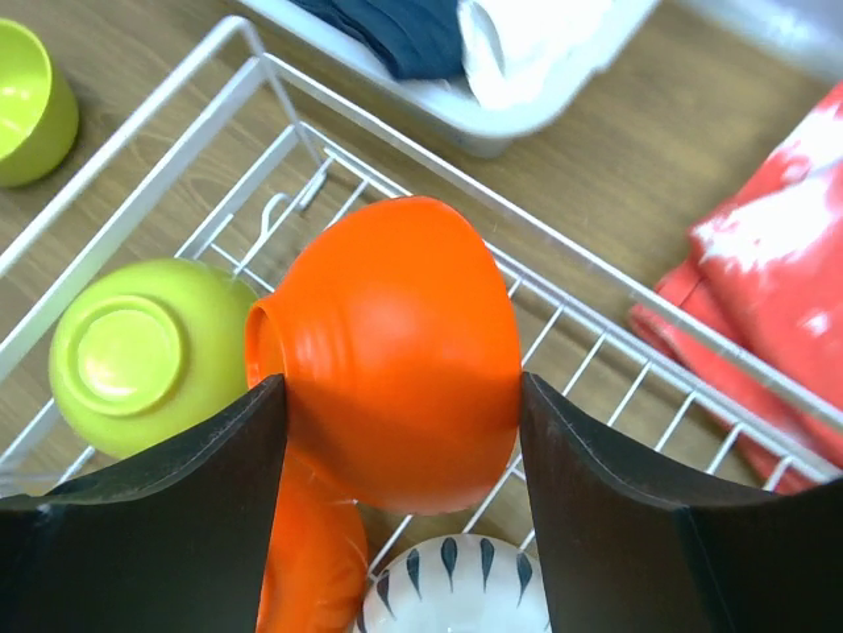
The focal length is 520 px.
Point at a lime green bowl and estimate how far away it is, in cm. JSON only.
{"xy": [148, 343], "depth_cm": 22.4}
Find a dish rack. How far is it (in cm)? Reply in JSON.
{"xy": [615, 376], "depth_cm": 30.9}
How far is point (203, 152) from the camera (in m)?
0.364
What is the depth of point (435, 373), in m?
0.134
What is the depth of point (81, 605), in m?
0.060
